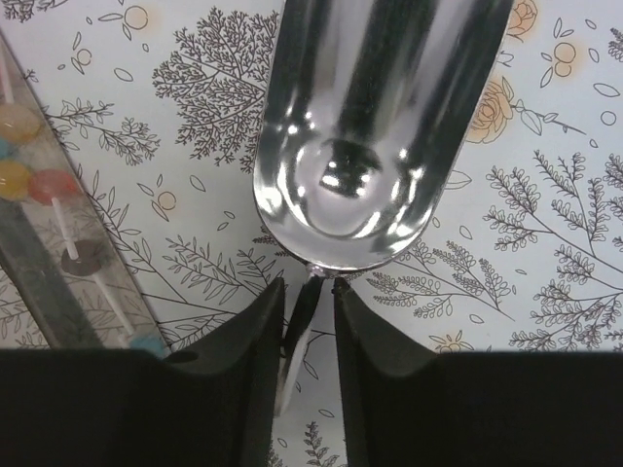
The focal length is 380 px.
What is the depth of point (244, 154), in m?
0.15
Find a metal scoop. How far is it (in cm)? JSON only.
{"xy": [380, 80], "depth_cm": 12.1}
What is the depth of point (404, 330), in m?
0.16
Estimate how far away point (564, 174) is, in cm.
15.6
